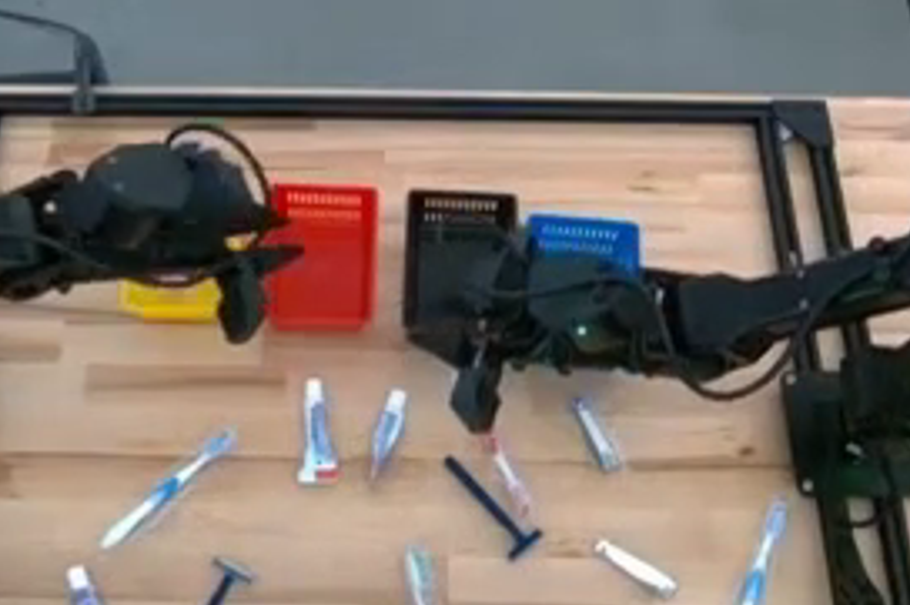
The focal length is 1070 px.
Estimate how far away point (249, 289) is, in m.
0.849
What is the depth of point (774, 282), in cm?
77.4
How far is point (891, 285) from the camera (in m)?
0.706
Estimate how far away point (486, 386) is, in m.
0.865
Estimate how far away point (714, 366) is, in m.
0.802
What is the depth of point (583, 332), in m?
0.790
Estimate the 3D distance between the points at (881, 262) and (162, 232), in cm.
52.6
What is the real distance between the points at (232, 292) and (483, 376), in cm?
21.4
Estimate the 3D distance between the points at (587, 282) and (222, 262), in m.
0.300
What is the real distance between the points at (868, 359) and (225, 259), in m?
0.549
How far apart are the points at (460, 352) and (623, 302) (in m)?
0.162
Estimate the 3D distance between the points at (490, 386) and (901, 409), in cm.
34.3
